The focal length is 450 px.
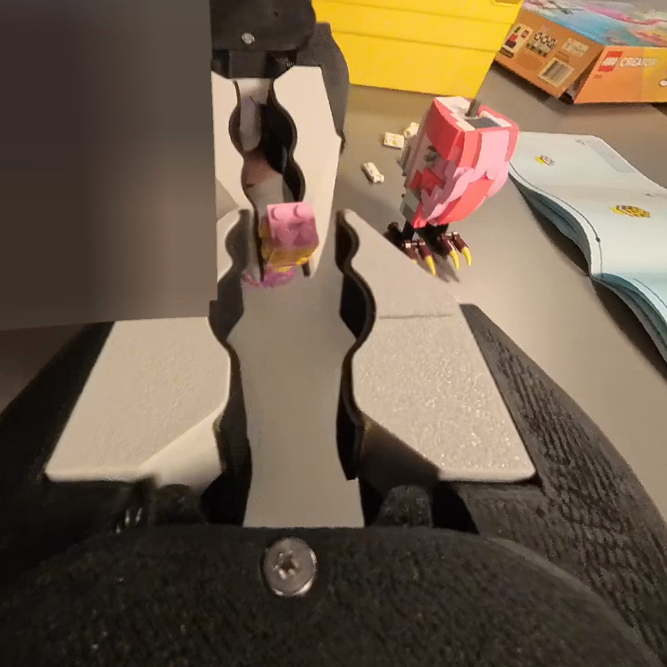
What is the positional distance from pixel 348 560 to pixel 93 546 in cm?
2.9

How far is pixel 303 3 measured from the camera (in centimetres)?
19.7

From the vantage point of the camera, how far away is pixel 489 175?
21.9 cm

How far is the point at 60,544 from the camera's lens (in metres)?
0.059

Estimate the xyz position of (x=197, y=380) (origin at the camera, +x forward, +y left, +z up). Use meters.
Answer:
(0.078, 0.024, -0.007)

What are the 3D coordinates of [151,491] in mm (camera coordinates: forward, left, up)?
(67, 26, -21)

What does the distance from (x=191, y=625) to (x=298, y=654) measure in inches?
0.44

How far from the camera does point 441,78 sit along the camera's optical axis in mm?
429

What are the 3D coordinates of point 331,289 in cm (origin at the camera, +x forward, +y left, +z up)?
(24.5, 0.2, 2.7)

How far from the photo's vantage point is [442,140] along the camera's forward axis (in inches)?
8.35

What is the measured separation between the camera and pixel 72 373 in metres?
0.077

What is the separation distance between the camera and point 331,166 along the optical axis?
18.4cm

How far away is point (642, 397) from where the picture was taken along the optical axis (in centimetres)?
23.5

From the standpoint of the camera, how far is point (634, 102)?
50.7 cm
